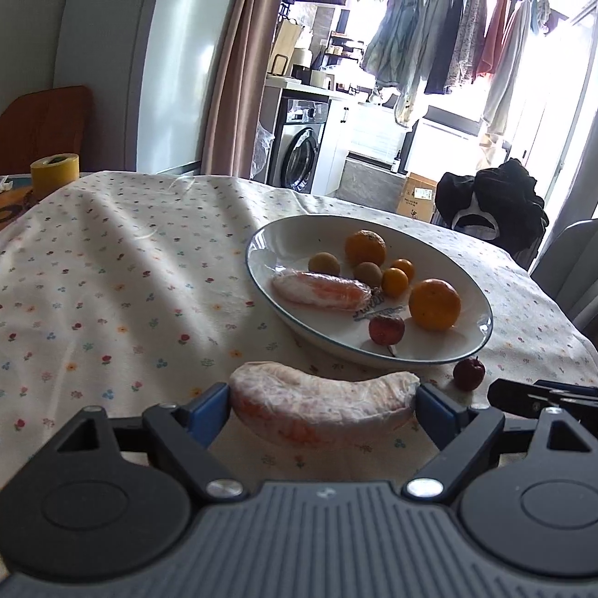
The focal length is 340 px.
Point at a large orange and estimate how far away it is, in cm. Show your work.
Location: (435, 304)
Edge pixels: (434, 278), (434, 330)
Apparent size = 330 − 278 = 52 px
Physical size ≈ 4.1 cm
Depth = focal length × physical size ÷ apparent size = 340 × 4.1 ÷ 52 = 26.8 cm
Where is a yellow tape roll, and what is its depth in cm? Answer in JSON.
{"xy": [57, 171], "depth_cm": 33.3}
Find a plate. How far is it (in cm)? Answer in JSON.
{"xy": [284, 244], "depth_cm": 29.6}
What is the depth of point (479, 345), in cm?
21.6
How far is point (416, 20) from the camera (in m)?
1.447
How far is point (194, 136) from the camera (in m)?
1.001
